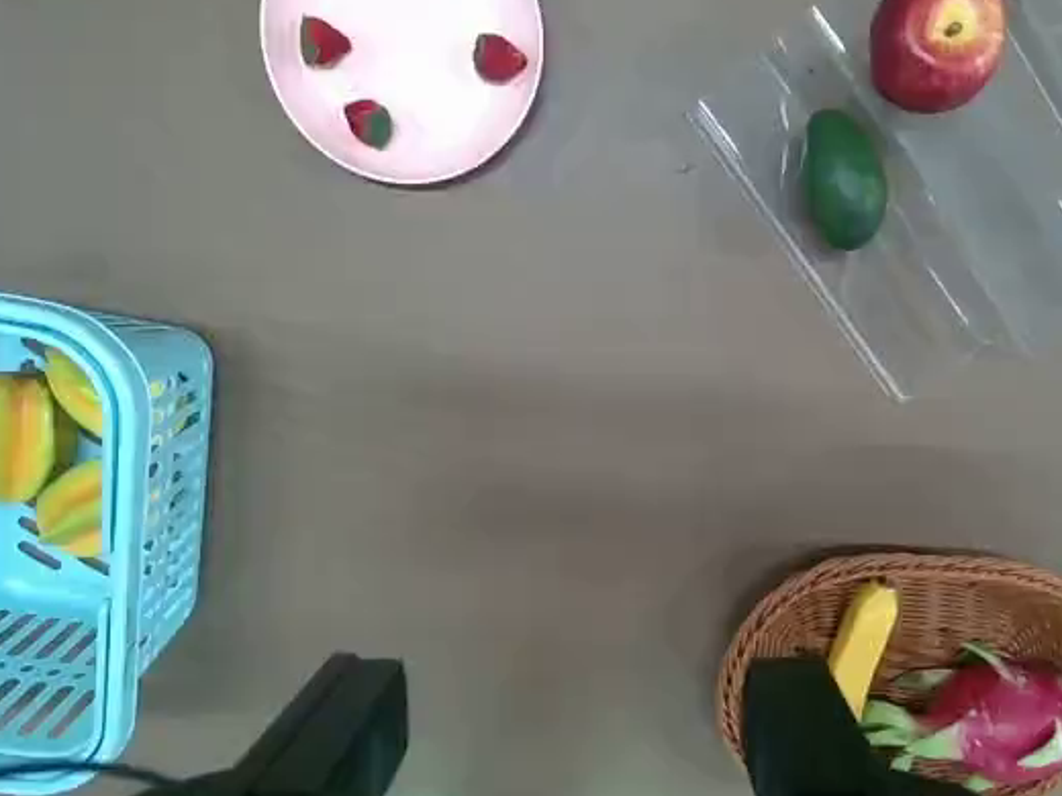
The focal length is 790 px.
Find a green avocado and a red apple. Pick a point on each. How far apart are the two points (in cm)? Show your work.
Green avocado: at (844, 176), depth ≈ 53.7 cm
Red apple: at (936, 35), depth ≈ 44.7 cm
Difference across the image ≈ 6.0 cm
Depth difference = 53.7 − 44.7 = 9.0 cm
Distance = √(difference across the image² + depth difference²) = √(6.0² + 9.0²) = 10.8 cm
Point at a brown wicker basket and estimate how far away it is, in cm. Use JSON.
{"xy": [932, 607], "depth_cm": 69.7}
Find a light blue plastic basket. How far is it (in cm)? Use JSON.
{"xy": [178, 454], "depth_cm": 57.6}
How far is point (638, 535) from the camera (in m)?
0.681
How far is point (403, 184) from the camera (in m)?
0.603
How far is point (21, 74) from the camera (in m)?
0.570
